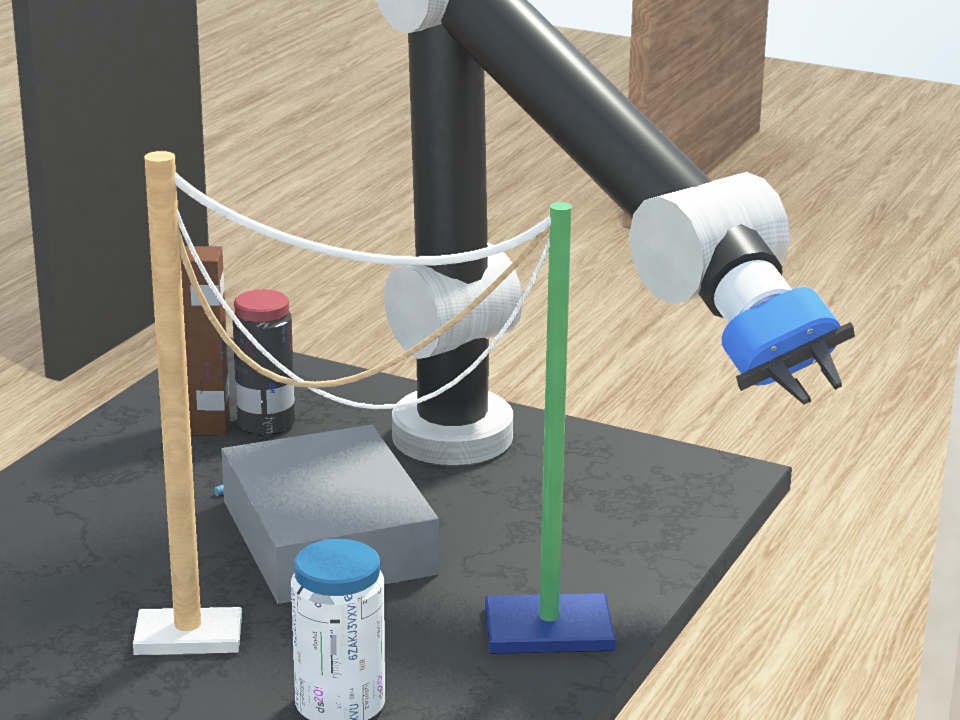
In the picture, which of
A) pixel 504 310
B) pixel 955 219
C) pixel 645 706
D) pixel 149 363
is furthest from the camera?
pixel 955 219

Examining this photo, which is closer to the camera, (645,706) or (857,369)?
(645,706)

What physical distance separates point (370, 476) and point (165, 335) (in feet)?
1.147

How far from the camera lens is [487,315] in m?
2.061

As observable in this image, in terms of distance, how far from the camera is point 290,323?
2.127 metres

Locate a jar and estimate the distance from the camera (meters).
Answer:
(255, 390), 2.134 meters

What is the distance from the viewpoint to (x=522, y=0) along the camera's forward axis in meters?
1.909

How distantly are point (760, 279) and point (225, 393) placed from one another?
665mm

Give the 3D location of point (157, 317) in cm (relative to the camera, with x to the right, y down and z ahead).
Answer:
(-26.4, -3.5, 166.7)

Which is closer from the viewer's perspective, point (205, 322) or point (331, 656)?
point (331, 656)

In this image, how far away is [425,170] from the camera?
6.585 feet

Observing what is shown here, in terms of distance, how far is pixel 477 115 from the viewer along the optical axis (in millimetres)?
1990

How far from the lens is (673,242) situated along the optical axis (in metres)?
1.785

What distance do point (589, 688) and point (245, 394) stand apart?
57.8 cm

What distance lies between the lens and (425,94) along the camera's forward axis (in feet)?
6.480

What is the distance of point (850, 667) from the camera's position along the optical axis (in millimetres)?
3349

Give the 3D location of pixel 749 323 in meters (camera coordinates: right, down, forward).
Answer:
(0.227, -0.031, 1.715)

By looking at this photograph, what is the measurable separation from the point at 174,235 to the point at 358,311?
3.003 m
